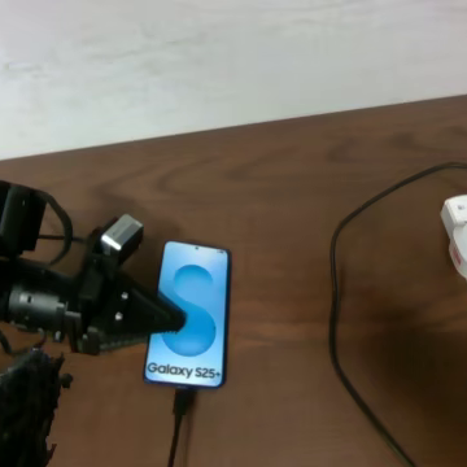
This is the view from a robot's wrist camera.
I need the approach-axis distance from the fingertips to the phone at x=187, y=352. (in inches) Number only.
9.7
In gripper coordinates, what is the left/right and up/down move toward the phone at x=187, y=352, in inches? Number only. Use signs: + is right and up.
[-2.6, -7.9]
